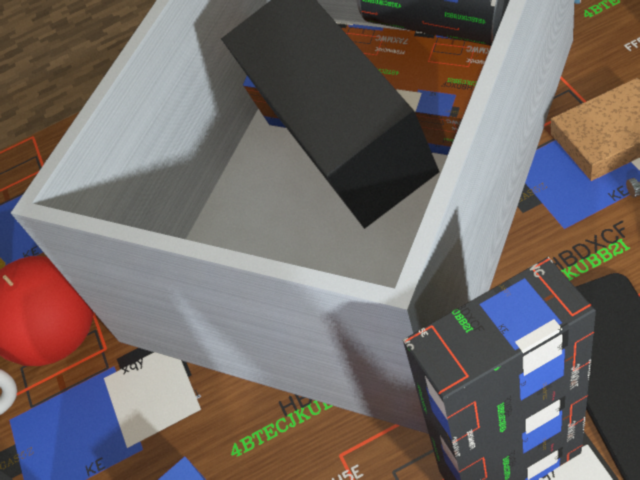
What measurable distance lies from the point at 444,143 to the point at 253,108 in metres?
0.185

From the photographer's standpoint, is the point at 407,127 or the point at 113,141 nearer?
the point at 407,127

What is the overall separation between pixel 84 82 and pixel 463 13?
143.7 cm

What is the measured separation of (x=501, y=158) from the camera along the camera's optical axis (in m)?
0.570

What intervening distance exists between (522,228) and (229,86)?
0.269 m

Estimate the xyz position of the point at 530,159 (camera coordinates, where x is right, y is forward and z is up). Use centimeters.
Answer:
(16.5, 67.2, 6.3)

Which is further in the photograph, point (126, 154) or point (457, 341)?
point (126, 154)

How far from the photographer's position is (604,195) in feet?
2.129

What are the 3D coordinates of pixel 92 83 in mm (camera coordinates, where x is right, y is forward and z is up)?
(-501, 1885, 344)

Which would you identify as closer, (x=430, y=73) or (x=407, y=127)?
(x=407, y=127)

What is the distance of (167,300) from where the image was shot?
1.809ft

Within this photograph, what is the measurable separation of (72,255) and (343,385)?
7.63 inches

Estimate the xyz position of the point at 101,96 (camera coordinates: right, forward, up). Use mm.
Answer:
(-147, 575, 96)

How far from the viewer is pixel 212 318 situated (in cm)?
54.7

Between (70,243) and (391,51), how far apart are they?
0.972ft

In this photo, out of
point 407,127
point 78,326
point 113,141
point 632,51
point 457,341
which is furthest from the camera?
point 632,51

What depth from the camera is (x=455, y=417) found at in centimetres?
40.8

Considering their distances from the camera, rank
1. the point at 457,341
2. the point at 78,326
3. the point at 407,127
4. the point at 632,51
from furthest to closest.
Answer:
1. the point at 632,51
2. the point at 78,326
3. the point at 407,127
4. the point at 457,341

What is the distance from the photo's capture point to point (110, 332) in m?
0.673

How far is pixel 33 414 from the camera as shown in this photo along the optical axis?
25.38 inches

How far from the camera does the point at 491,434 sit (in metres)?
0.446

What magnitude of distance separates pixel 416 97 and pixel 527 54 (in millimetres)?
100

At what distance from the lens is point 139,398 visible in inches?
24.93
